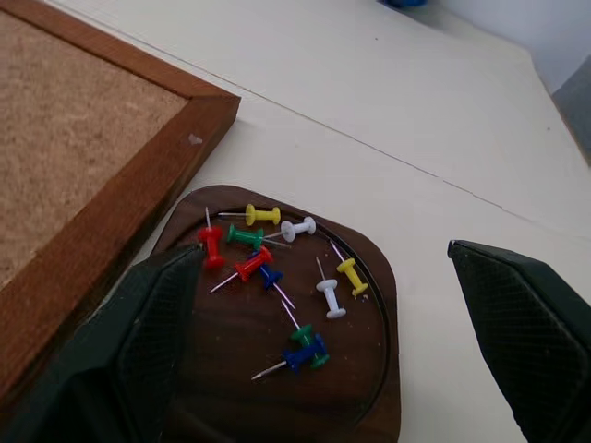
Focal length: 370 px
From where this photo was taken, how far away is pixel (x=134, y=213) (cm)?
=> approx. 12.4 centimeters
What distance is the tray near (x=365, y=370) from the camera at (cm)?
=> approx. 12.9 centimeters
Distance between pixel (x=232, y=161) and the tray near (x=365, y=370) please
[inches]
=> approx. 4.3 inches
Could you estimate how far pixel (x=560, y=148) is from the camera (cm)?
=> approx. 34.9 centimeters
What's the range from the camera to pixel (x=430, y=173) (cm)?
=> approx. 23.9 centimeters
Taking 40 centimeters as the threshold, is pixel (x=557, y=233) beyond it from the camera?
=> no
